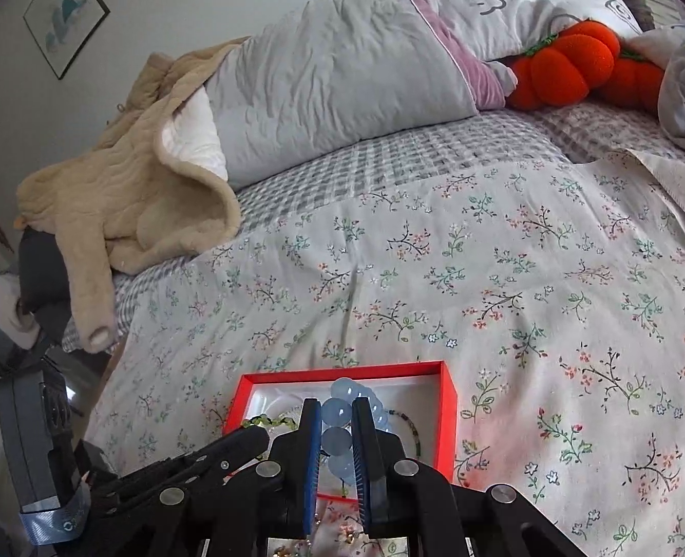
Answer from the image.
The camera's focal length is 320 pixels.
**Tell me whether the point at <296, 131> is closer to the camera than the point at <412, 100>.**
Nope.

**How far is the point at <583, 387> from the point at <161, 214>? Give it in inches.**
36.6 inches.

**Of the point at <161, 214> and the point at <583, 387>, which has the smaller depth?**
The point at <583, 387>.

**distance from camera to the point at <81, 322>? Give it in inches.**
25.7 inches.

